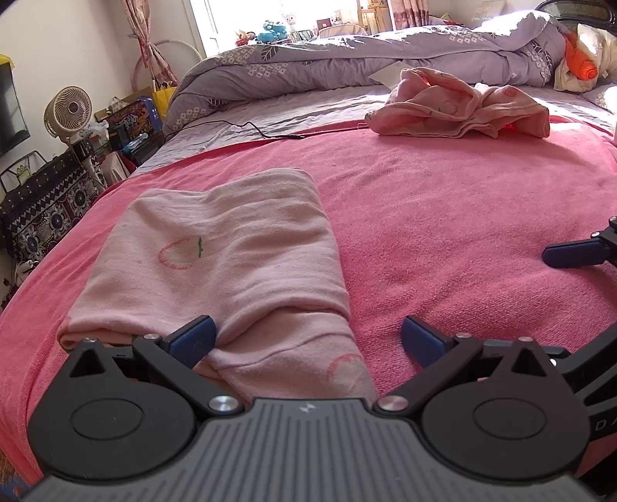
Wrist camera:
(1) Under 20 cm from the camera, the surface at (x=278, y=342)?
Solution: Yes.
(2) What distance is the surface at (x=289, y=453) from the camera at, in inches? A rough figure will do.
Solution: About 2 in from the camera.
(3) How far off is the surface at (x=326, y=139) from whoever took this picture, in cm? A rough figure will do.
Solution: Roughly 44 cm.
